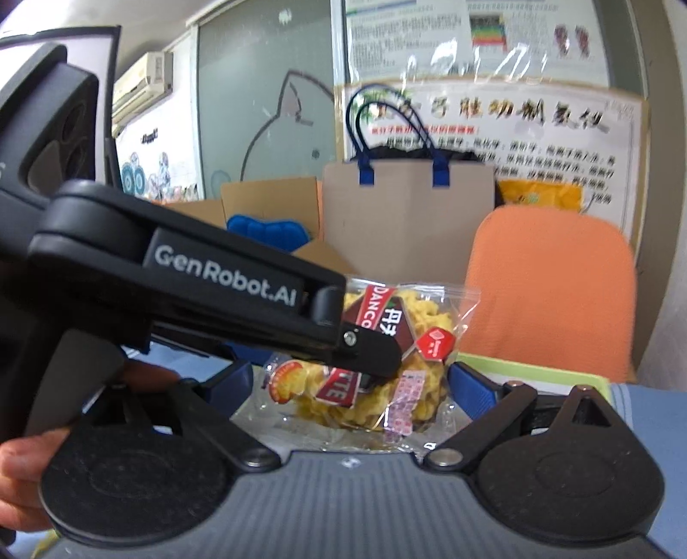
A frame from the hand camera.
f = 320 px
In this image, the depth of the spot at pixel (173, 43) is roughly 1.21 m.
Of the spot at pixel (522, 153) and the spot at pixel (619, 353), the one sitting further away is the spot at pixel (522, 153).
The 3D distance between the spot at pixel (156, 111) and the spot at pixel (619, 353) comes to 2.33 m.
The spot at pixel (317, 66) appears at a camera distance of 0.93 m.
